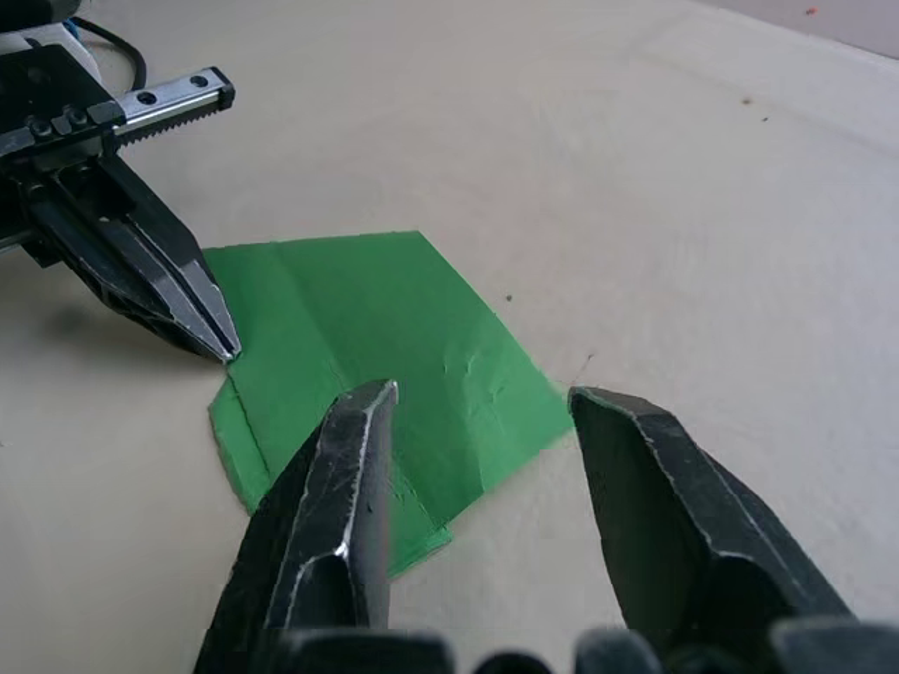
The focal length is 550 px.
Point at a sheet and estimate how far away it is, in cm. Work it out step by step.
Position in the image: (485, 402)
Opposite edges: (231, 482), (458, 275)
Apparent span = √((458 - 231)² + (482 - 275)²) = 307 px
Real span ≈ 9.6 cm
Distance from the camera = focal length × real span / apparent span = 550 × 9.6 / 307 = 17.2 cm
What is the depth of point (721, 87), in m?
0.211
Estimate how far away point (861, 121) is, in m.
0.188
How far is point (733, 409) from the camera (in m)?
0.143
